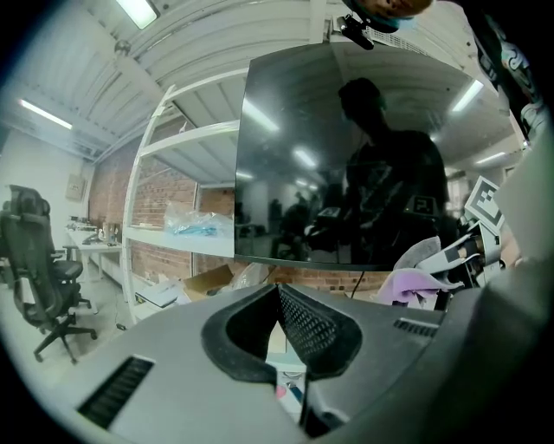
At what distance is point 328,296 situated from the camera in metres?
0.079

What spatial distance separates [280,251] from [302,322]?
0.668 feet

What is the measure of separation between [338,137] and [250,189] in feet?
0.749

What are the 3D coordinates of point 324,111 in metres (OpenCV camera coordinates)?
(0.112, -0.253, 0.243)

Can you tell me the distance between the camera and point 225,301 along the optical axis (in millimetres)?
72

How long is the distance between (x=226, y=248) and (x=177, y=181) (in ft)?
4.449

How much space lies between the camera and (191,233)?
39.0cm

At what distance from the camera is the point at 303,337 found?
0.228ft

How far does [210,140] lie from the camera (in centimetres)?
48.9

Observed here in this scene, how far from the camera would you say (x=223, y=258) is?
1070 millimetres

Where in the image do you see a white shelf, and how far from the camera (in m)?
(186, 138), 0.440 m

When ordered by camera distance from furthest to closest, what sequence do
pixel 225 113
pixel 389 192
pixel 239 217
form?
pixel 225 113, pixel 239 217, pixel 389 192

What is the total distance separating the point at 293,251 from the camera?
10.51 inches

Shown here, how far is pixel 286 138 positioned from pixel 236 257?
1.008 ft

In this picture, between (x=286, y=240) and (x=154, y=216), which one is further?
(x=154, y=216)

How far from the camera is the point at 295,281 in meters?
1.003

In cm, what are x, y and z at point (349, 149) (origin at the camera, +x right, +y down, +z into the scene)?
(15.2, -14.6, 23.2)

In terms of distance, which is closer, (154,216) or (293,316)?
(293,316)
